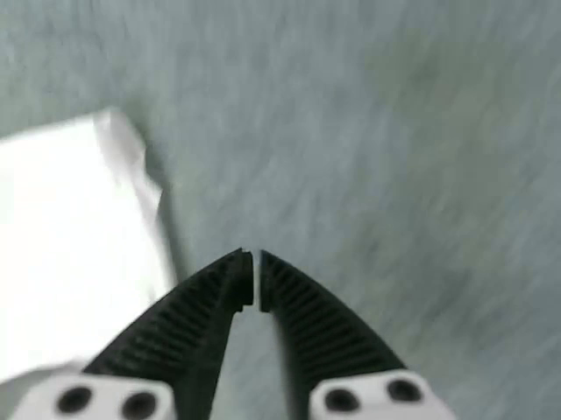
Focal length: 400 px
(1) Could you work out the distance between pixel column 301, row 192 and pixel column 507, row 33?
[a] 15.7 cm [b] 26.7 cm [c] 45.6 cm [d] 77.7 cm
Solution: [a] 15.7 cm
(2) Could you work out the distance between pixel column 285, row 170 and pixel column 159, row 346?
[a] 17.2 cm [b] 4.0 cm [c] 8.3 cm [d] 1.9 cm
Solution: [a] 17.2 cm
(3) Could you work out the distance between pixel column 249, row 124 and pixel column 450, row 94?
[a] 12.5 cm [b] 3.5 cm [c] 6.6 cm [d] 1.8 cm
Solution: [a] 12.5 cm
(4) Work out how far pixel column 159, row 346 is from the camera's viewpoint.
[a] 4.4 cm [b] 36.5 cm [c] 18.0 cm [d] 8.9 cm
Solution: [d] 8.9 cm
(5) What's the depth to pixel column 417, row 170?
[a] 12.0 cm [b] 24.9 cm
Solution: [b] 24.9 cm
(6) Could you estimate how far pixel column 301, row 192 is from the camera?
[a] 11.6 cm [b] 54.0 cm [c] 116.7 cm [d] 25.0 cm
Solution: [d] 25.0 cm
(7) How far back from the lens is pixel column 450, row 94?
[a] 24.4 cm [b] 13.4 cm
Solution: [a] 24.4 cm
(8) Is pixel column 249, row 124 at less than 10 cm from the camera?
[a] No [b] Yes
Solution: [a] No
